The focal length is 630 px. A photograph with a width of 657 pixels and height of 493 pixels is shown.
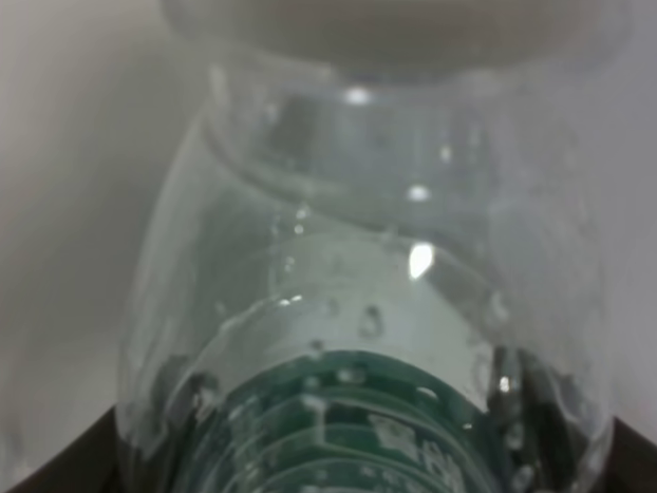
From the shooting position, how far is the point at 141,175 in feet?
0.92

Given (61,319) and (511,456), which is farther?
(61,319)

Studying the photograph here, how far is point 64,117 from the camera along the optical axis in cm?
28.1

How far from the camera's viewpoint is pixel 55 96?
0.28 m

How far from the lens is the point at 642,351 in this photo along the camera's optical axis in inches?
11.80

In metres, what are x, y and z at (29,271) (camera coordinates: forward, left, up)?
(0.250, 0.117, -0.010)

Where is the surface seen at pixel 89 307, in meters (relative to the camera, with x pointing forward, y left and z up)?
(0.252, 0.094, -0.024)

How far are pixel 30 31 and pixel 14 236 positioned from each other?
10.0 cm

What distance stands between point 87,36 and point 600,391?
0.952 feet

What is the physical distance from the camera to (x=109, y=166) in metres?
0.28

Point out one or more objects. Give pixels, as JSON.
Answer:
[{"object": "bottle", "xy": [363, 310]}]

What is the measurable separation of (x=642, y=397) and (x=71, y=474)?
0.29 metres

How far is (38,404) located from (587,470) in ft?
0.67

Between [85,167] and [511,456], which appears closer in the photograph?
[511,456]

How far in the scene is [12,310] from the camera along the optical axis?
0.24 metres

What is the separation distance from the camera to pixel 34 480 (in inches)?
3.03

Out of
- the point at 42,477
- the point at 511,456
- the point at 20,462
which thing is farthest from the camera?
the point at 20,462

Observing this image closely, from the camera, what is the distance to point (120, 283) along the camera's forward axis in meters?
0.26
